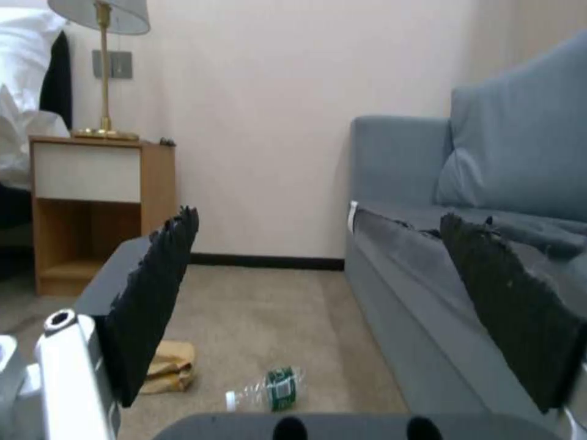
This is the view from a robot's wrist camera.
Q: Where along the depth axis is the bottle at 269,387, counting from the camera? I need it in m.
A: About 0.65m
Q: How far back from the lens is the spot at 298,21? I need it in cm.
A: About 139cm
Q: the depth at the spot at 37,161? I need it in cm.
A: About 102cm
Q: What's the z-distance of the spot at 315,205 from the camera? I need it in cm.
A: About 147cm
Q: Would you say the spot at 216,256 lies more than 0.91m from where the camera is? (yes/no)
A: Yes
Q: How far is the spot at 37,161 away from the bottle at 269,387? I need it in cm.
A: About 101cm
